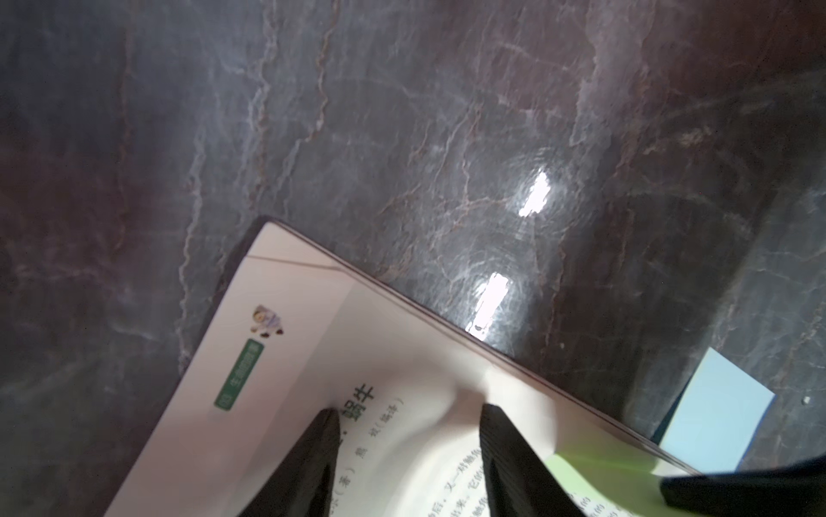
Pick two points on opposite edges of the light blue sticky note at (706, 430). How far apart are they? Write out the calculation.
Real span ≈ 4.8 cm
Edges: (685, 463), (745, 373)
Apparent span = √((745 - 685)² + (463 - 373)²) = 108 px
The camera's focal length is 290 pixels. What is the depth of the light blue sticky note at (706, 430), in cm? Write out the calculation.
Depth = focal length × real span / apparent span = 290 × 4.8 / 108 = 12.9 cm
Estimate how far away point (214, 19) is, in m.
0.076
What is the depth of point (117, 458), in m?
0.088
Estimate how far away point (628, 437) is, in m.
0.124
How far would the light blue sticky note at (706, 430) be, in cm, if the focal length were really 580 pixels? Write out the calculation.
Depth = focal length × real span / apparent span = 580 × 4.8 / 108 = 25.8 cm
